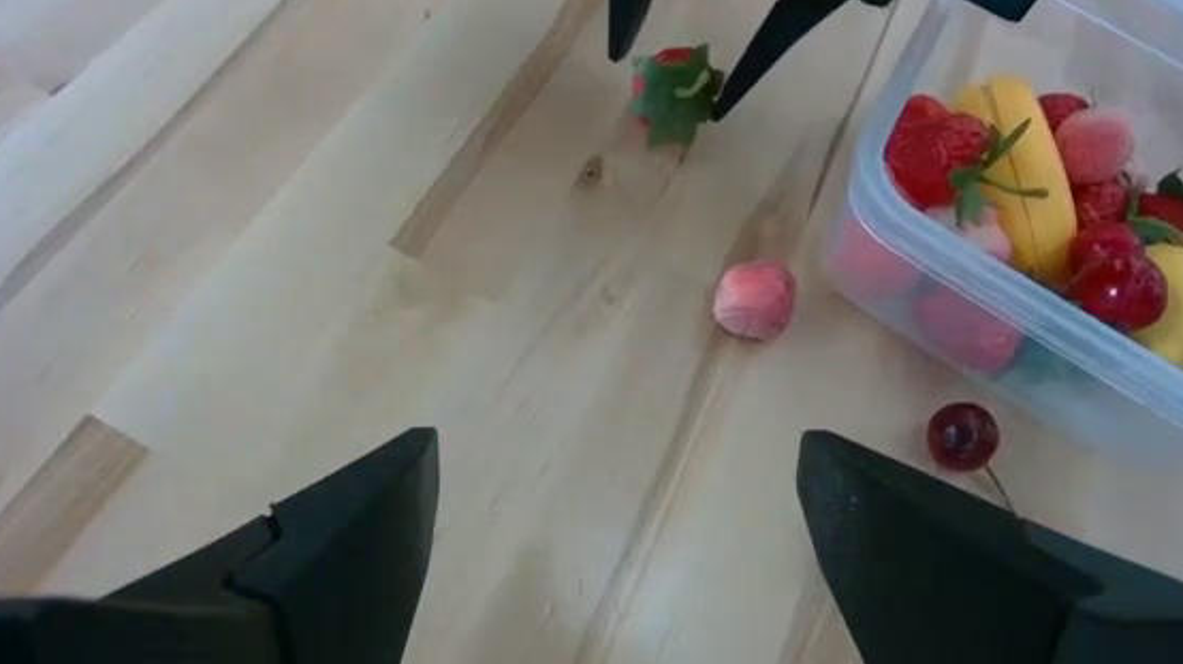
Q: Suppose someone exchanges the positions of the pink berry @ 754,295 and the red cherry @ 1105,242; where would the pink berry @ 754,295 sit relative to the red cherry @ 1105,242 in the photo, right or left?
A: right
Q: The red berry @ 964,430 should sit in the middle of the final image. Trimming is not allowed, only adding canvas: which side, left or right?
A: right
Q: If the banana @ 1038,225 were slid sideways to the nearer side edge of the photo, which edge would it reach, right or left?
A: right
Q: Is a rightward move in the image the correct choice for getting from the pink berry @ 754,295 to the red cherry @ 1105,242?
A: yes
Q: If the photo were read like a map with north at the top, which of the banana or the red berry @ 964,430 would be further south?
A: the red berry
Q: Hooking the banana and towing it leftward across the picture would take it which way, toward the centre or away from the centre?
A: toward the centre
